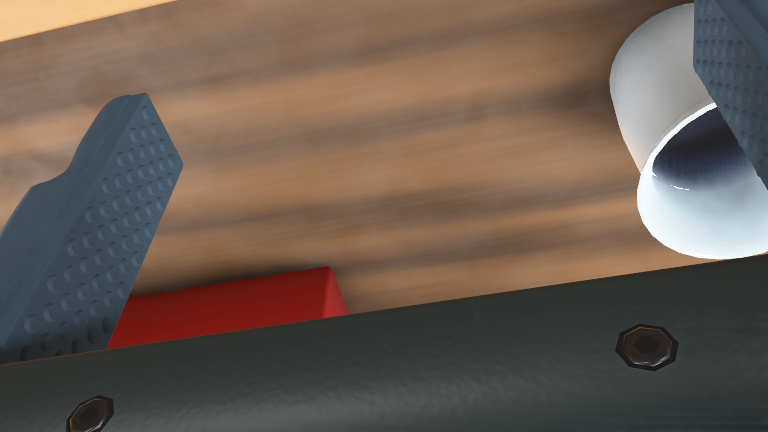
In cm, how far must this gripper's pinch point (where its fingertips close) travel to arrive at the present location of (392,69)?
21.8

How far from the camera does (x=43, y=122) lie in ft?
1.28

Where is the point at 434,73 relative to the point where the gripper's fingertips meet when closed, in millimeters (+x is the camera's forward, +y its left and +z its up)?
(214, -20, 43)

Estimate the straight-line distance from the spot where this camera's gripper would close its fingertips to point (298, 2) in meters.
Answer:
0.21

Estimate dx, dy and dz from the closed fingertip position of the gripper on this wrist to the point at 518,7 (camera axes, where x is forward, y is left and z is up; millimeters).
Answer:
(190, -57, 70)

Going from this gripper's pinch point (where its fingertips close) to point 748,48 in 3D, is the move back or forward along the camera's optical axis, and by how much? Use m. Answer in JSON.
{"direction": "back", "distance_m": 0.038}

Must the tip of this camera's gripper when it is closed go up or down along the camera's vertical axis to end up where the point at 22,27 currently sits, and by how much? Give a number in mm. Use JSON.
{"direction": "up", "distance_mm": 60}

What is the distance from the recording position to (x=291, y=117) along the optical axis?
1.257ft

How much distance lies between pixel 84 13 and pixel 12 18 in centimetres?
3.5

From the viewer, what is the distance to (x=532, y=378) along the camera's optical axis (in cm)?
5.9

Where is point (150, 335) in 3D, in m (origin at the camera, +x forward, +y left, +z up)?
(0.442, 0.143, -0.073)

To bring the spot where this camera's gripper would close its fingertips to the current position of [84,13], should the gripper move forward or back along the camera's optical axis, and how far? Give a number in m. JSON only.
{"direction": "forward", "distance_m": 0.184}

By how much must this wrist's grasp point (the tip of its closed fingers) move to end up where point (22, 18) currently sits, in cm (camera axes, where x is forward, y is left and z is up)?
(18.7, 17.5, 6.4)

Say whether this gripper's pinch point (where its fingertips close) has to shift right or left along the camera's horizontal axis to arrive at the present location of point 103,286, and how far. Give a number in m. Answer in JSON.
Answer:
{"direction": "left", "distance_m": 0.054}

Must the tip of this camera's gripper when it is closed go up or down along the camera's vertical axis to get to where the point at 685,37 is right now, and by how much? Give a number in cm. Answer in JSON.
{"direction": "up", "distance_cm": 4.9}

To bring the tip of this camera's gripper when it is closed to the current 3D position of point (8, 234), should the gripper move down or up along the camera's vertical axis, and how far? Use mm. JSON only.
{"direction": "down", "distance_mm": 32}

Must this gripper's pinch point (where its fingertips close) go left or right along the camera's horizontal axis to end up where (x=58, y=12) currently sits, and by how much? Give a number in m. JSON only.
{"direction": "left", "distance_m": 0.157}

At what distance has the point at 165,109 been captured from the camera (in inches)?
15.07
